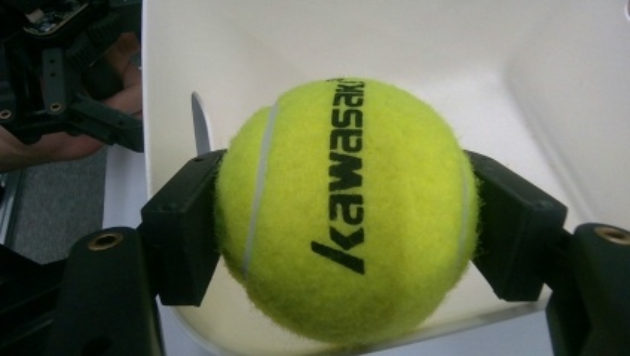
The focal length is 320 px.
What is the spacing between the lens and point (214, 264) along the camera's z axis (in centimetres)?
8.7

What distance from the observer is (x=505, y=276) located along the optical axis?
0.078m

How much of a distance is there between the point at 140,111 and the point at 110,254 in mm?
233

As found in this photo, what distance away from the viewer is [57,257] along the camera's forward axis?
37.64 inches

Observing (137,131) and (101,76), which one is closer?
(137,131)

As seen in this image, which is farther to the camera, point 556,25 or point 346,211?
point 556,25

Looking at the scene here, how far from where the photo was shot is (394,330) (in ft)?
0.238

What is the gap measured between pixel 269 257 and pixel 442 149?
0.047m

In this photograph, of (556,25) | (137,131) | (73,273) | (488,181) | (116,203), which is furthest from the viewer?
(116,203)

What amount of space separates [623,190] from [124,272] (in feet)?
0.914

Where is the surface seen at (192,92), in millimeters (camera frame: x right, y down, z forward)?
(-62, -43, 163)

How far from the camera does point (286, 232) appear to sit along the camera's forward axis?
6.9 centimetres

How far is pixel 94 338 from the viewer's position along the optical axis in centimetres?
4.9

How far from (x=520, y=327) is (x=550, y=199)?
17.6 centimetres

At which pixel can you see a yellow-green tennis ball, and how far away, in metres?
(345, 212), 0.067 metres

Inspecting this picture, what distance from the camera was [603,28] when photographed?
0.668ft

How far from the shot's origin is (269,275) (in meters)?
0.070

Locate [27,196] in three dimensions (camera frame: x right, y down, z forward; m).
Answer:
(-0.936, 0.062, 1.046)
